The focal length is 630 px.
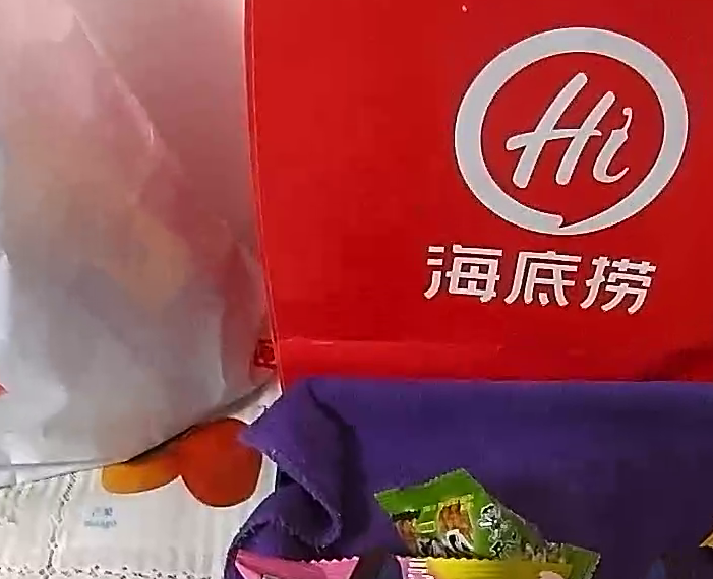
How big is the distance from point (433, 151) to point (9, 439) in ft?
0.694

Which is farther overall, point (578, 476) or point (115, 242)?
point (578, 476)

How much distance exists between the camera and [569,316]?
0.834 ft

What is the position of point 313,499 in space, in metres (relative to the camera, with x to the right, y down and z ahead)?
(-0.019, 0.081, 0.236)

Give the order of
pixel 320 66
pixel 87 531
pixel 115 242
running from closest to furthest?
1. pixel 320 66
2. pixel 115 242
3. pixel 87 531

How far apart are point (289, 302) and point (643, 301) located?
14.9cm

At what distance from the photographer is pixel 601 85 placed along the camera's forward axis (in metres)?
0.191

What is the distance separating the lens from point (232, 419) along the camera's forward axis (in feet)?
0.997

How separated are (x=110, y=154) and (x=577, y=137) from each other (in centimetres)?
17.1

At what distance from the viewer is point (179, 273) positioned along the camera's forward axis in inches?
10.25

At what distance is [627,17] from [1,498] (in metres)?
0.333

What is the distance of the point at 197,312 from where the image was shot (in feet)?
0.895

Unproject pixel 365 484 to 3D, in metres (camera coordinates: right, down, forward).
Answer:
(0.002, 0.084, 0.265)

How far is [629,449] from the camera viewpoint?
0.269 m

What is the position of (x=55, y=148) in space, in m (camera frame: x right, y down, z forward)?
(-0.105, -0.051, 0.194)

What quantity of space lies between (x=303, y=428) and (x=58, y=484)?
134mm

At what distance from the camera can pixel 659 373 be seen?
27.0 centimetres

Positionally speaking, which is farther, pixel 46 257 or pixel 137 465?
pixel 137 465

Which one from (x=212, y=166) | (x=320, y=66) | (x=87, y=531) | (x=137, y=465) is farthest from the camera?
(x=212, y=166)

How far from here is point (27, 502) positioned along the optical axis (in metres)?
0.265

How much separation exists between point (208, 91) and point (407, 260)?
14.0 centimetres

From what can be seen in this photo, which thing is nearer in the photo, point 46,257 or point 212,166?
point 46,257

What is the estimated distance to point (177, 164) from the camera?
26.9 centimetres
